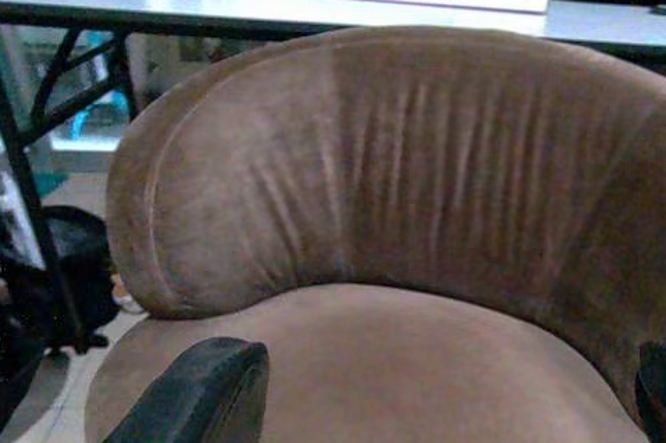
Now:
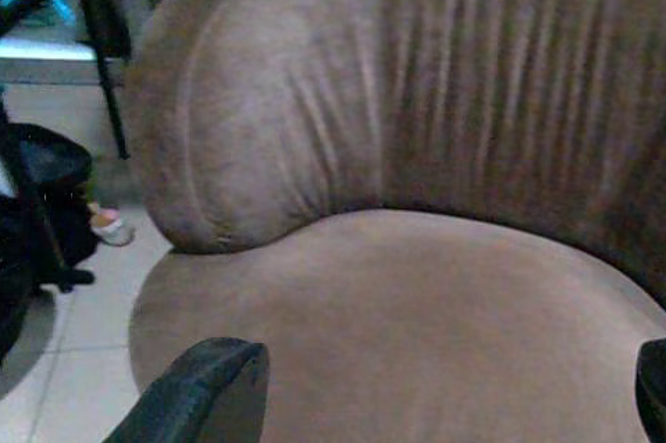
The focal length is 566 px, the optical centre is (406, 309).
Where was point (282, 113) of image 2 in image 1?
[244, 196]
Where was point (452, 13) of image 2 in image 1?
[404, 110]
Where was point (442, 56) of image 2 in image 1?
[395, 147]
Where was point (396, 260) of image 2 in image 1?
[342, 330]
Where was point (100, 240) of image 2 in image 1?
[121, 309]
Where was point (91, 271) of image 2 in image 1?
[106, 336]
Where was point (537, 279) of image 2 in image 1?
[474, 351]
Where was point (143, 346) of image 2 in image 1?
[96, 400]
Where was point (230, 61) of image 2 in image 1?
[195, 153]
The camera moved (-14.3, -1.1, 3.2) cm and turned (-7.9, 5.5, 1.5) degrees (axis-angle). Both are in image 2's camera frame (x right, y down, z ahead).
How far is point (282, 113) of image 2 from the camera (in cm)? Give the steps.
In image 1: (244, 196)
Lens distortion: small
Corrected for the turn = (244, 196) rotated by (7.9, -5.5, -1.5) degrees = (171, 112)
Shift in x = 171 - 282 = -111 px
Pixels from centre = 171 - 406 = -235 px
Depth = (focal length · move right - pixels from centre · move ahead) / shift = (566 · (-14.3) - (-235) · 3.2) / (-111) = (-8093.8 - (-752)) / (-111) = -7341.8 / (-111) = 66.1 cm
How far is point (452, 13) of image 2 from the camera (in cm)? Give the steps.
In image 1: (404, 110)
Lens distortion: small
Corrected for the turn = (404, 110) rotated by (7.9, -5.5, -1.5) degrees = (341, 17)
Shift in x = 341 - 452 = -111 px
Pixels from centre = 341 - 406 = -65 px
Depth = (focal length · move right - pixels from centre · move ahead) / shift = (566 · (-14.3) - (-65) · 3.2) / (-111) = (-8093.8 - (-208)) / (-111) = -7885.8 / (-111) = 71.0 cm
